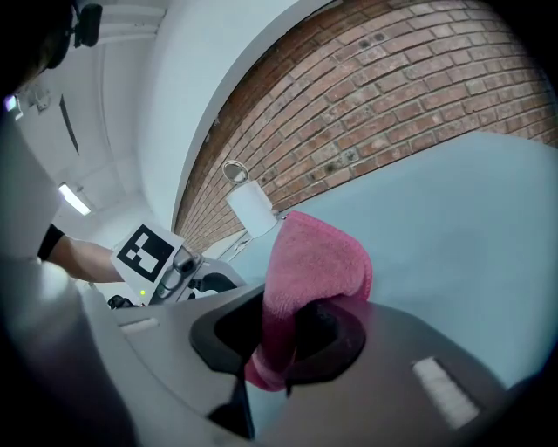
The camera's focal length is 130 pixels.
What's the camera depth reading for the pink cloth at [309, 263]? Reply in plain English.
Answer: Maybe 9.2 centimetres.
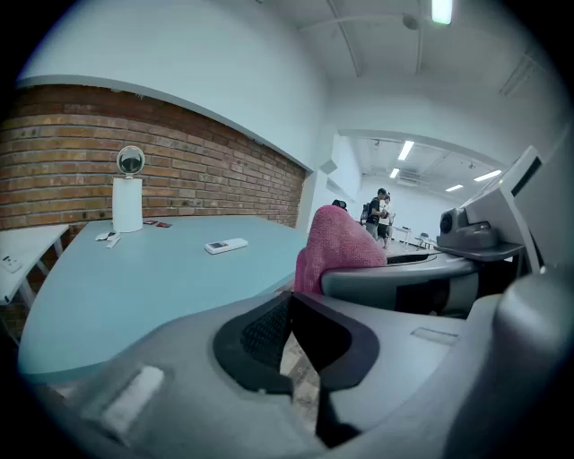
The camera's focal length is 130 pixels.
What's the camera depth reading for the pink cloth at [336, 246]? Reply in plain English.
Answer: Maybe 10.4 centimetres.
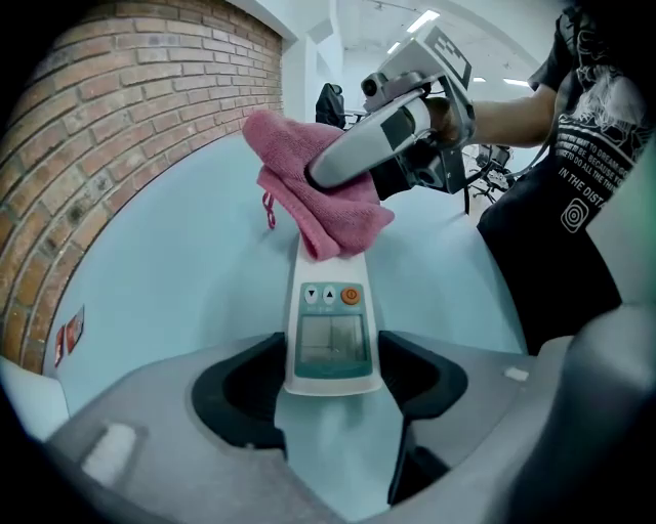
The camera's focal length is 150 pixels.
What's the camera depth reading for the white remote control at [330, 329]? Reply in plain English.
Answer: Maybe 8.7 centimetres.
